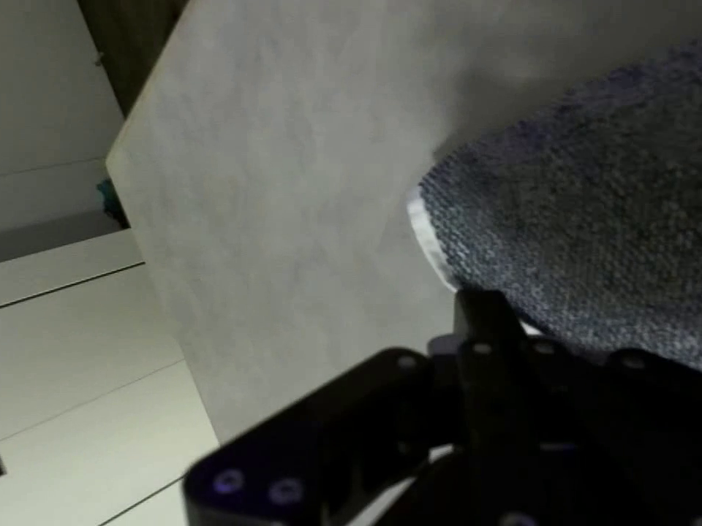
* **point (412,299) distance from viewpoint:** 0.323 meters
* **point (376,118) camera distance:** 0.300 meters
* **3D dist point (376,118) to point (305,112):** 0.064 meters
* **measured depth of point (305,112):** 0.345 meters
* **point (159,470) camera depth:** 1.347 meters
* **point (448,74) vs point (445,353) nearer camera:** point (445,353)
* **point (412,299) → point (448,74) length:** 0.132 meters
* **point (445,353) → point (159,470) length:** 1.396 meters
